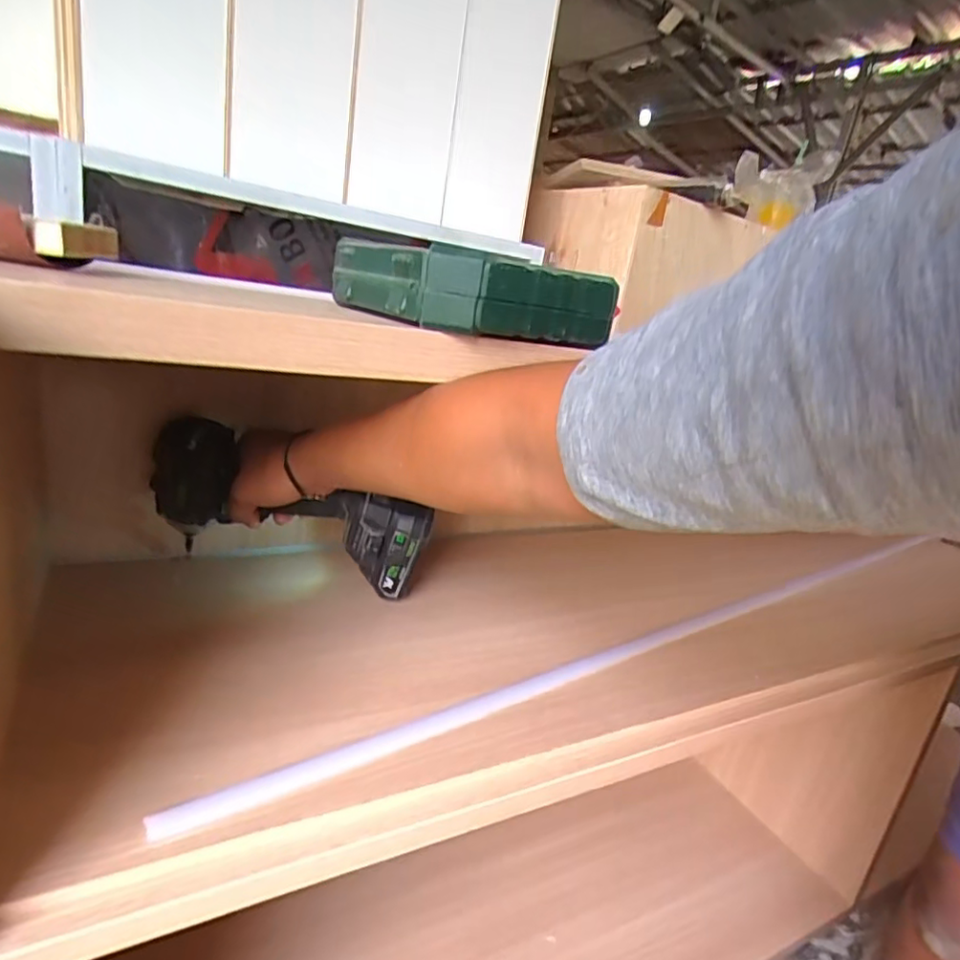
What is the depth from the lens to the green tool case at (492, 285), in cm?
40.4
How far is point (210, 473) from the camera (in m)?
0.501
